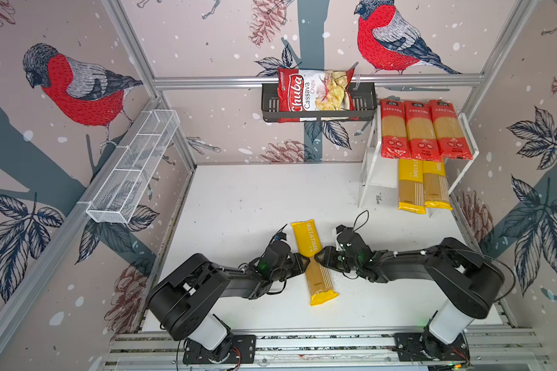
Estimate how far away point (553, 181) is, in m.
0.70
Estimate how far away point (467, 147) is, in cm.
78.8
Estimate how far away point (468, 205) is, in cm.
107.1
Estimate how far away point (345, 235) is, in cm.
75.4
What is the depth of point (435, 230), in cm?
101.3
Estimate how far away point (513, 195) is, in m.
0.82
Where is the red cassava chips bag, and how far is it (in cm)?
(325, 90), 88.6 cm
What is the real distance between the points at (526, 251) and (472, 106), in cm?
55.9
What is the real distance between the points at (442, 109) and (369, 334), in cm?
77.6
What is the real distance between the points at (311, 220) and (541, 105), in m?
0.79
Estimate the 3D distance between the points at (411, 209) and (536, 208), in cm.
33.3
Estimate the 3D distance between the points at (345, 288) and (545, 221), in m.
0.60
